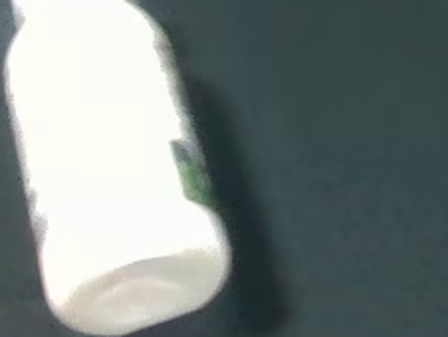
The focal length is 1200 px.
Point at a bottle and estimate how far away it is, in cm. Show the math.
Position in the image: (106, 175)
Endpoints: (20, 162), (190, 113)
Size in the image = sqrt((190 - 20)**2 + (162 - 113)**2) = 177 px
Physical size ~ 5.9 cm
Depth = focal length * physical size / size in the image = 1200 * 5.9 / 177 = 40.0 cm
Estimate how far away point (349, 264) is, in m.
0.426
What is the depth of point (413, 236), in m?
0.435
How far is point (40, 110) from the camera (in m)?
0.420
